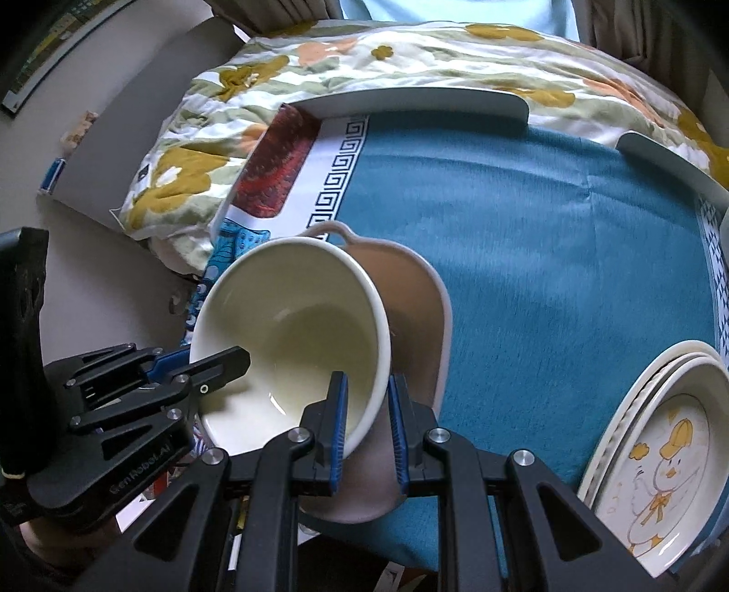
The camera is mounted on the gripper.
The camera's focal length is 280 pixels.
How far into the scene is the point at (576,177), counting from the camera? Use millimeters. Close to 164 mm.
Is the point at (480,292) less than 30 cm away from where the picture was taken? yep
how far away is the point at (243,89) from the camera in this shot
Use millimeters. I'd estimate 631 mm.
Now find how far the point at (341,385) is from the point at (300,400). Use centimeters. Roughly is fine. Roughly 6 cm in a straight line.
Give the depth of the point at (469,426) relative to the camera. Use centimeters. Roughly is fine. About 15 cm from the camera.
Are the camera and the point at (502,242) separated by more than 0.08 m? yep
